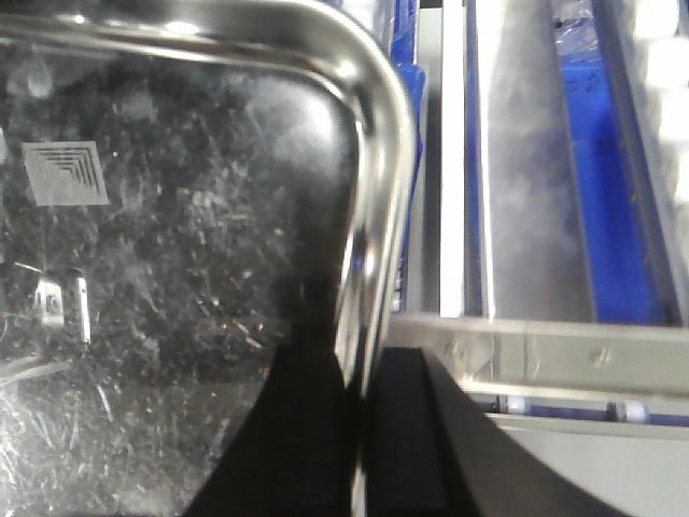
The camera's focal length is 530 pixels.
For pixel <623, 366> versus pixel <354, 63>, the deeper object is pixel <623, 366>.
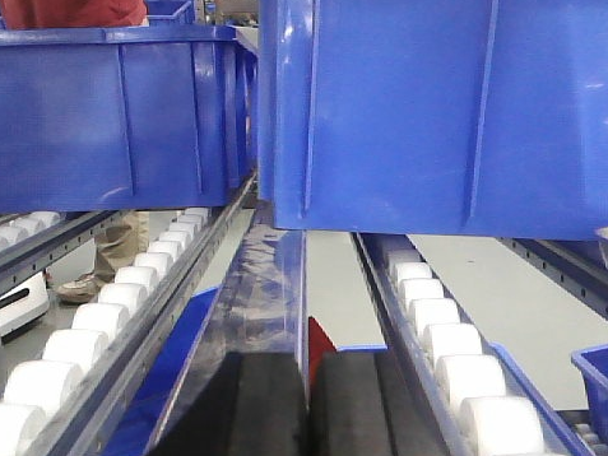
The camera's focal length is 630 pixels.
For pixel <79, 222> versus pixel <432, 21>, the deeper object is pixel <79, 222>.
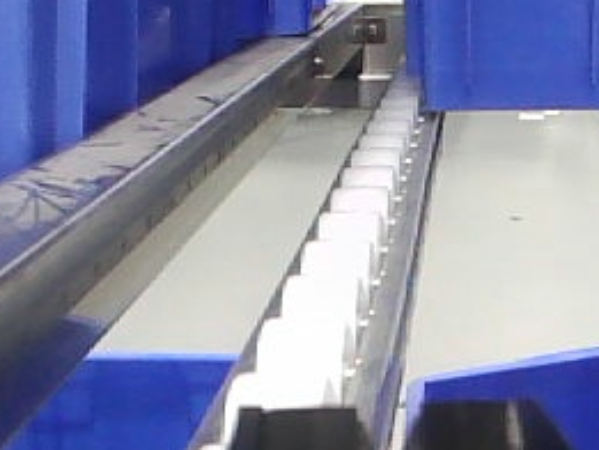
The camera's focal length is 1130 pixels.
For pixel <170, 177> versus pixel <480, 115>, the deeper object is pixel <480, 115>.
